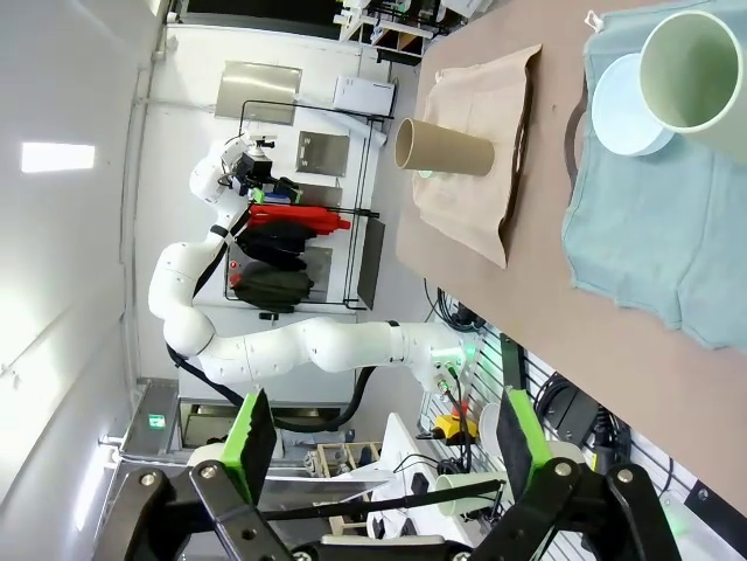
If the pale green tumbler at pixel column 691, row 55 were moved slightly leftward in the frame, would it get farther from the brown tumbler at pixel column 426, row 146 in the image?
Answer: no
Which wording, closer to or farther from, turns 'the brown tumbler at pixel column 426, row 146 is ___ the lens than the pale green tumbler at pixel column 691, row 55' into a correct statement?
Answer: farther from
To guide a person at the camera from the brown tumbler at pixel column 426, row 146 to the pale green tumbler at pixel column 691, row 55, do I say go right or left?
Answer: right
